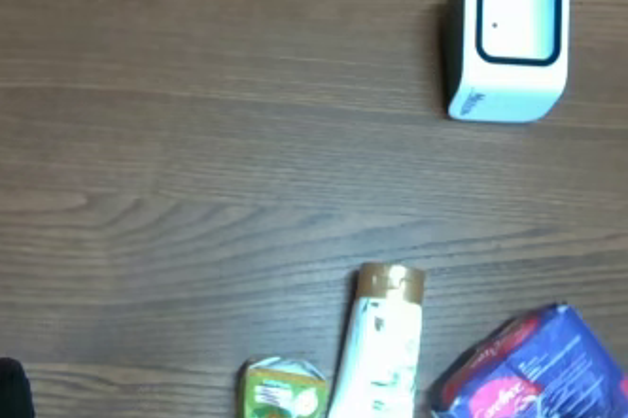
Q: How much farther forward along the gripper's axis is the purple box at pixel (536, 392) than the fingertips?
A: About 234 millimeters.
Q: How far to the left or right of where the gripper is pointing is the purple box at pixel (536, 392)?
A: Right 127 millimeters.
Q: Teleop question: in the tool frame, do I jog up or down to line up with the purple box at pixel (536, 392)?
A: Down.
